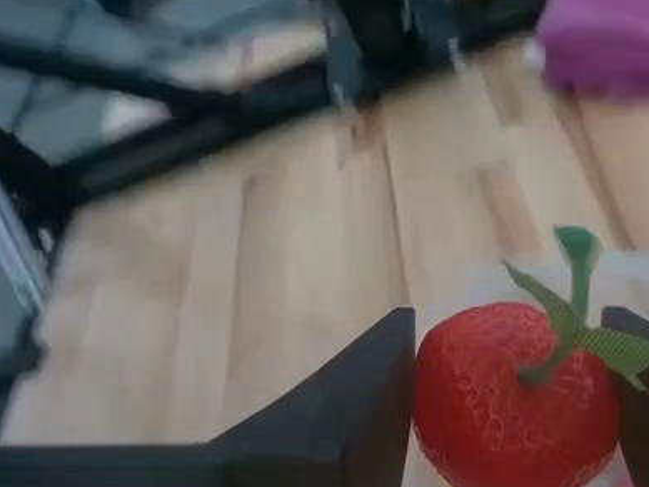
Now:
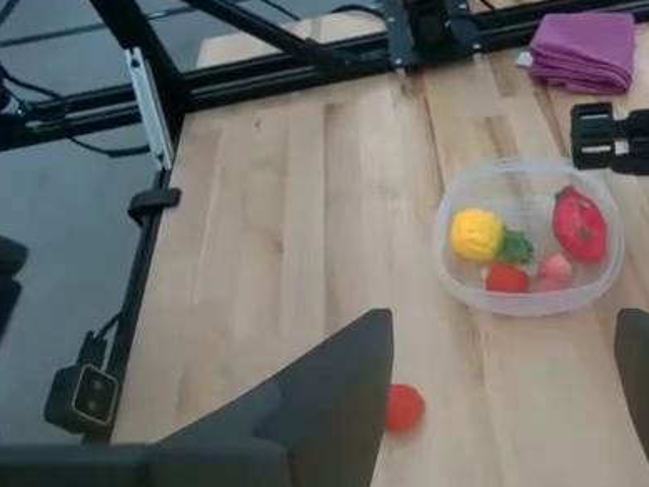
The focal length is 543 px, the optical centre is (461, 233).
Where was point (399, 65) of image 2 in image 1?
[342, 99]
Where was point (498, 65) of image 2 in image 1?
[493, 69]
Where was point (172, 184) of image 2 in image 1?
[41, 334]
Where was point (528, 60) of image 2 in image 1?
[538, 56]
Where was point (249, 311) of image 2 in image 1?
out of view
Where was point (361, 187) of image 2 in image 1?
[283, 324]
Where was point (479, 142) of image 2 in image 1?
[468, 217]
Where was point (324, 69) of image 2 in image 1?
[239, 123]
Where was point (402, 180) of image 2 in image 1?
[346, 305]
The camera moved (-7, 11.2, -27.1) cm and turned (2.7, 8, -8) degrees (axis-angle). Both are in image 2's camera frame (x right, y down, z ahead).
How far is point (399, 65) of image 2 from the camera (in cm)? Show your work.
In image 1: (342, 99)
Lens distortion: small
Corrected for the turn = (342, 99) rotated by (-2.7, -8, 8) degrees = (281, 100)
Parallax in x = 281 - 399 = -118 px
Pixels from centre = 281 - 461 = -180 px
Depth = (focal length × move right - pixels from centre × move ahead) / parallax = (543 × (-7) - (-180) × (-27.1)) / (-118) = (-3801 - 4878) / (-118) = -8679 / (-118) = 73.6 cm
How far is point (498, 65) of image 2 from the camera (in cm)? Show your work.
In image 1: (493, 69)
Lens distortion: small
Corrected for the turn = (493, 69) rotated by (-2.7, -8, 8) degrees = (438, 97)
Parallax in x = 438 - 498 = -60 px
Pixels from centre = 438 - 461 = -23 px
Depth = (focal length × move right - pixels from centre × move ahead) / parallax = (543 × (-7) - (-23) × (-27.1)) / (-60) = (-3801 - 623.3) / (-60) = -4424.3 / (-60) = 73.7 cm
